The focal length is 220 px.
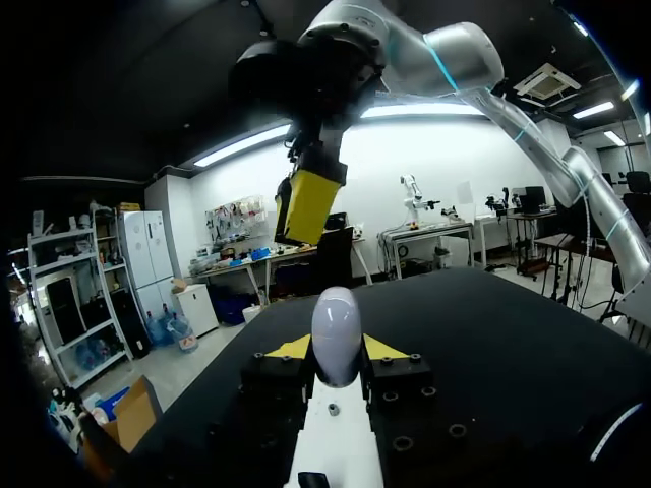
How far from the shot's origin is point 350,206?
117.48 inches

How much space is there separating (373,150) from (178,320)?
3.36 m

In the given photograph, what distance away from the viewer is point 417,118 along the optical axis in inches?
108.39

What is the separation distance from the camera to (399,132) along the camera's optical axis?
280.3cm

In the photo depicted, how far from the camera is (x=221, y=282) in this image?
3052 millimetres

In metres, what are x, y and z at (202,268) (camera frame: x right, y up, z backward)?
(-2.083, -0.198, -2.776)

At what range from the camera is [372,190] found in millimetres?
2933

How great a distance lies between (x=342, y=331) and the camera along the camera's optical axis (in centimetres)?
9.0

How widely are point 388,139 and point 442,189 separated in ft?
3.64

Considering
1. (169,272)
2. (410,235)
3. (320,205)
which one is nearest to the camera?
(320,205)

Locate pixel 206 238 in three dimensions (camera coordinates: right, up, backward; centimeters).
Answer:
(-232.7, 30.5, -322.5)

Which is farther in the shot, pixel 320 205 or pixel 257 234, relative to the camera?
pixel 257 234

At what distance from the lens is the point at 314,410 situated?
0.20 m

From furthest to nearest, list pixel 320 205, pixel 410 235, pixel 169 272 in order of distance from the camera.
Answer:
pixel 169 272
pixel 410 235
pixel 320 205

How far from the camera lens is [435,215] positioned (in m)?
2.70

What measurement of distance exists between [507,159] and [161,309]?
6059 mm

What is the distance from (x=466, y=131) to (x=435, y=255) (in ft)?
7.31

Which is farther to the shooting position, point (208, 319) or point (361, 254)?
point (361, 254)

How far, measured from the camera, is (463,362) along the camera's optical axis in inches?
9.10

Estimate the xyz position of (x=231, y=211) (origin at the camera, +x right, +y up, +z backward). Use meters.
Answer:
(-1.770, 0.714, -3.122)

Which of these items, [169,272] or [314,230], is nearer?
[314,230]

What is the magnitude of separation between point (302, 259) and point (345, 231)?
95.4 centimetres

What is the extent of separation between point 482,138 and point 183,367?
520.1 centimetres
